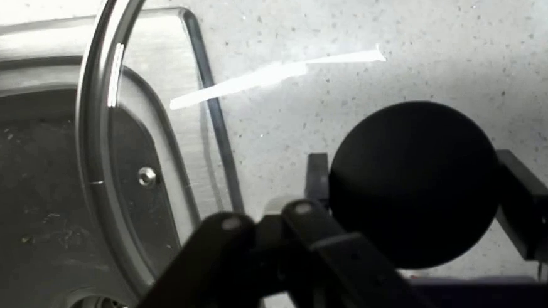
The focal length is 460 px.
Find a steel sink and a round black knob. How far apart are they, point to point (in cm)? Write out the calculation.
Steel sink: pixel (33, 159), depth ≈ 43.7 cm
Round black knob: pixel (413, 184), depth ≈ 14.9 cm
Gap across the image ≈ 30.7 cm
Depth gap = 43.7 − 14.9 = 28.8 cm
Distance = √(gap across the image² + depth gap²) = √(30.7² + 28.8²) = 42.1 cm
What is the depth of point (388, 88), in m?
0.269
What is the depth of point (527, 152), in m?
0.275
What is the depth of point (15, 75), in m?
0.283
